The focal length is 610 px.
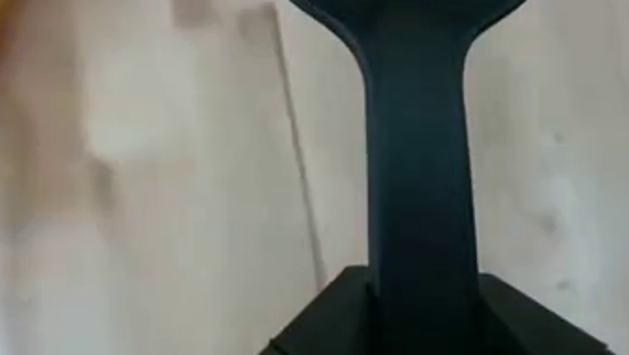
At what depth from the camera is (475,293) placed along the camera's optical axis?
91mm

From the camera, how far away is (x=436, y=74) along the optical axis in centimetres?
10.1

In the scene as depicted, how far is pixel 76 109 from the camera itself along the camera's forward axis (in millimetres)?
263

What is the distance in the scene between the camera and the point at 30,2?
28.3cm

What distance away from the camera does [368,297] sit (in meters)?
0.092

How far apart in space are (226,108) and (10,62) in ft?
0.356

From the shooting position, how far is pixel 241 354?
0.217m

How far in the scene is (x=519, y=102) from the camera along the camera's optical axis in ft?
0.681

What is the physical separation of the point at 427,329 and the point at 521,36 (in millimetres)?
157

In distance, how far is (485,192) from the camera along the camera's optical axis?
0.204 m

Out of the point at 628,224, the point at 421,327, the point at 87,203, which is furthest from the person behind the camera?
the point at 87,203

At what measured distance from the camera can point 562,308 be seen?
18.9 centimetres

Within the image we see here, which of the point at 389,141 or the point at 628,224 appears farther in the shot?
the point at 628,224

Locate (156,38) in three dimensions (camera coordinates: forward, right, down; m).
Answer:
(0.259, -0.065, -0.058)

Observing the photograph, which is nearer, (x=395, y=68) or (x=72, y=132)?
(x=395, y=68)

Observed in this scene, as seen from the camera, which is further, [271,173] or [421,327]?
[271,173]

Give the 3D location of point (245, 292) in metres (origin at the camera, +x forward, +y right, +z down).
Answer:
(0.222, -0.025, 0.042)

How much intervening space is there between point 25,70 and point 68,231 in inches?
3.07

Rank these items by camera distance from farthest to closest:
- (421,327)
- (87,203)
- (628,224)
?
(87,203)
(628,224)
(421,327)

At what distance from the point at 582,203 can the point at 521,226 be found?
0.070 feet

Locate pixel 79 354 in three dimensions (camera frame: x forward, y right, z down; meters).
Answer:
(0.236, -0.088, 0.067)

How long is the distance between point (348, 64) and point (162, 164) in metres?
0.083

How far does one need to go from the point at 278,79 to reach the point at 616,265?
0.138 meters
